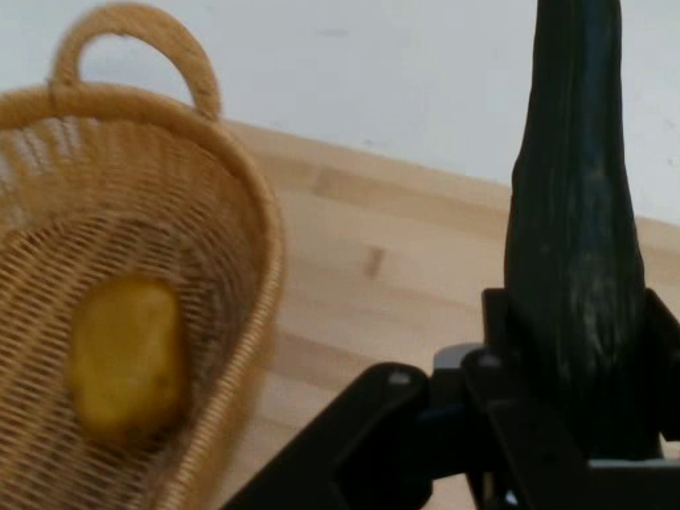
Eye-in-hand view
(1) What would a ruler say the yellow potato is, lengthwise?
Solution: about 8.7 centimeters
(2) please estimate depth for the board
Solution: about 47.8 centimeters
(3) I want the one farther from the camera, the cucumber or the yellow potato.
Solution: the yellow potato
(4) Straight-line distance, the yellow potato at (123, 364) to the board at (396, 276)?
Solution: about 16.1 centimeters
